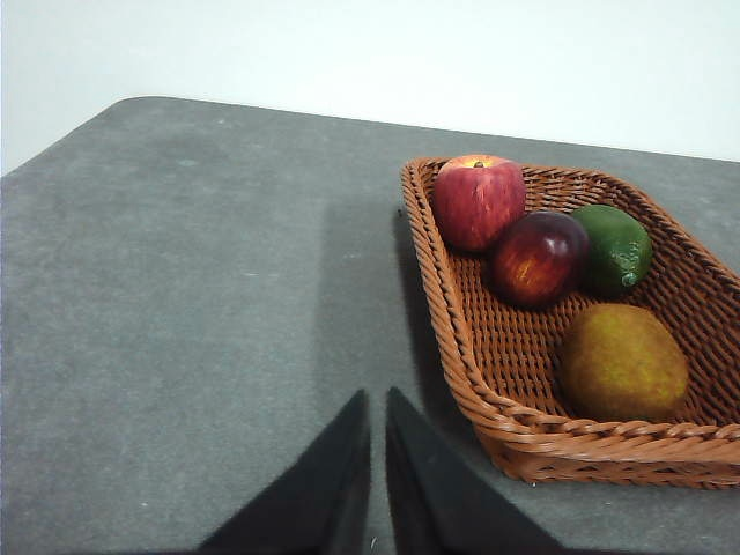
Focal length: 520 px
- How far from the point at 241,131 is the point at 555,408?
a) 1054 millimetres b) 486 millimetres c) 224 millimetres d) 2286 millimetres
- b) 486 millimetres
- Which is the far one, the point at 624,37 or the point at 405,226?
a) the point at 405,226 b) the point at 624,37
- b) the point at 624,37
- In this photo, does the point at 241,131 lie less than 300 millimetres from the point the shot was taken from?
a) No b) Yes
- a) No
- Give the depth of the point at 347,420 relative to the camera.
a) 219 millimetres b) 105 millimetres
- b) 105 millimetres
- Distance of the point at 401,217 relative to the point at 624,37?
a) 432 millimetres b) 230 millimetres
- a) 432 millimetres
